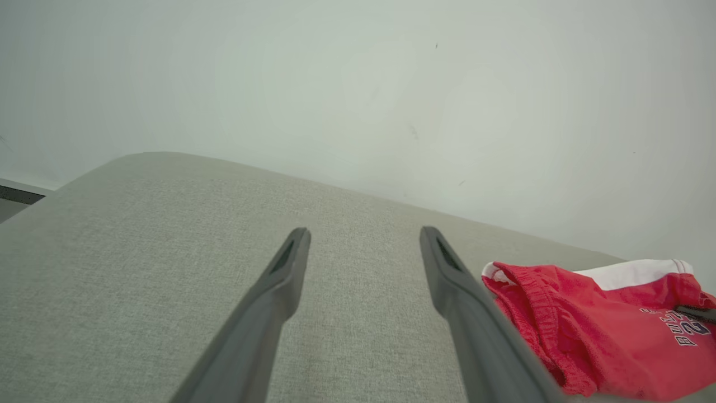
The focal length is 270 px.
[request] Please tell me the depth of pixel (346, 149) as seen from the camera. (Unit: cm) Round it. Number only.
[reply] 61
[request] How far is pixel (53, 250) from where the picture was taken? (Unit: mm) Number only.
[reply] 212
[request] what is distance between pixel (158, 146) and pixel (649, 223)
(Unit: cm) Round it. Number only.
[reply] 130
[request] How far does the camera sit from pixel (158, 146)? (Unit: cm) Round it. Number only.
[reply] 59
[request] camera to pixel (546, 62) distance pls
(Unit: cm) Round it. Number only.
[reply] 54
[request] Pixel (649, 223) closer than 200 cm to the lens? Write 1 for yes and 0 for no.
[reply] 1
